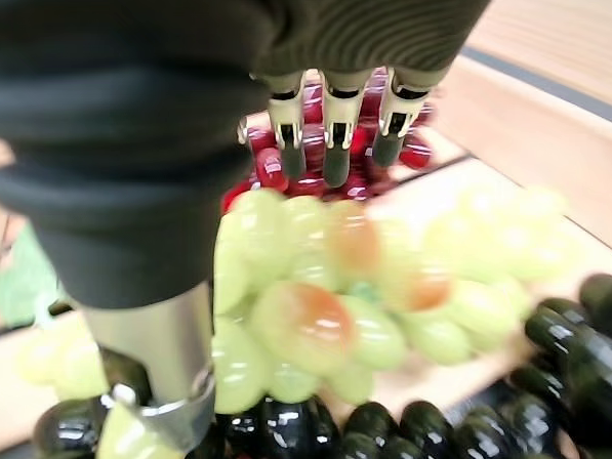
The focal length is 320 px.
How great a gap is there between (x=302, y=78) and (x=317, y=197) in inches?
3.50

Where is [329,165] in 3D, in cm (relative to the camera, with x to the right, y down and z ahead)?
(1.2, -3.4, 17.6)

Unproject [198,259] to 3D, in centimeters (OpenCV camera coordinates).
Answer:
(-2.1, 0.6, 6.3)

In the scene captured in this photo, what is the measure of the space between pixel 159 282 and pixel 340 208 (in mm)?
100

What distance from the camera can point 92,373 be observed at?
11.6 centimetres

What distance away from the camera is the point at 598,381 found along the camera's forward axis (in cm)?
11.9

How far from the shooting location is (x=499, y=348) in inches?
6.29

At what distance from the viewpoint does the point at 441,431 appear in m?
0.124

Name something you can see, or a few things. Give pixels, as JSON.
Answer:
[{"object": "green grapes", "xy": [327, 294]}]

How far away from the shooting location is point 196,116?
4.8cm

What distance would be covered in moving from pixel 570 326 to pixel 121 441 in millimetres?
177

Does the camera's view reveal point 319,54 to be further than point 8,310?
No

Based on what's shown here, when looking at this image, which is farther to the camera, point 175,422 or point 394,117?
point 394,117

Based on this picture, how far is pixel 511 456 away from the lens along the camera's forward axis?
11.4 centimetres

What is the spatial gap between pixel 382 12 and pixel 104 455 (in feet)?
0.439

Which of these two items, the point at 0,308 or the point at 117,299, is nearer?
the point at 117,299

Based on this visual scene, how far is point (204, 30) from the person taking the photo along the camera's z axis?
0.044 metres

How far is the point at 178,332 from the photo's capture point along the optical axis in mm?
67
